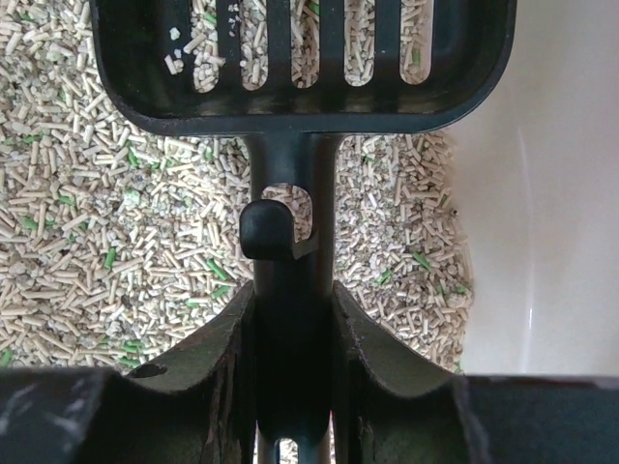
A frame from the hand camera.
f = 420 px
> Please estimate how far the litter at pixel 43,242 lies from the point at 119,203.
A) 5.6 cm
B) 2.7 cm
B) 2.7 cm
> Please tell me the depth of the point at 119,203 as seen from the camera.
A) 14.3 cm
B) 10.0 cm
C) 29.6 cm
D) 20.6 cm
A) 14.3 cm
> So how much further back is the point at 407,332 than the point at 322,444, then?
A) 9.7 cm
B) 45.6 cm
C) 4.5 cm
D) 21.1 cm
C) 4.5 cm
